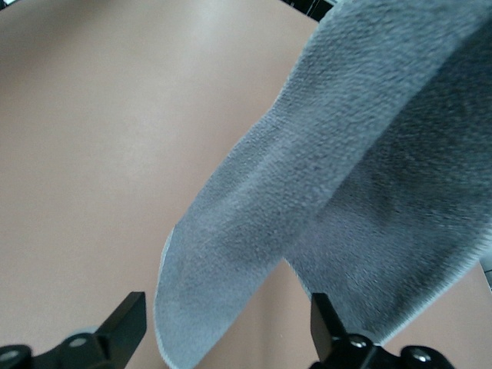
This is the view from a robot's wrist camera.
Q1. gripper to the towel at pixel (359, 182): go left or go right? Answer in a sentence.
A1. Compared with the jaws, the towel at pixel (359, 182) is off to the right.

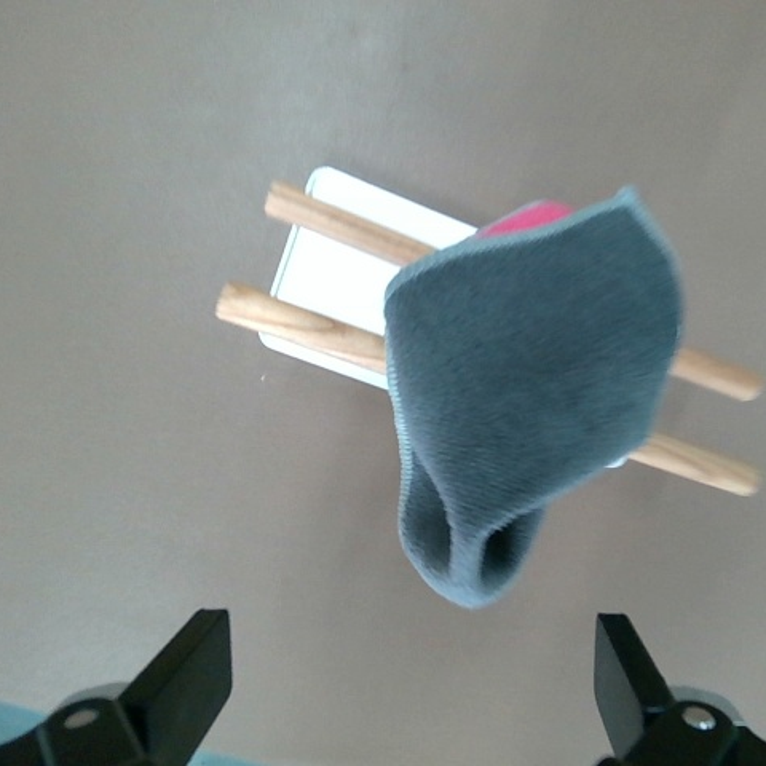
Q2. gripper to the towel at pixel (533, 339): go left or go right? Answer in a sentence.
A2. Compared with the jaws, the towel at pixel (533, 339) is off to the right.

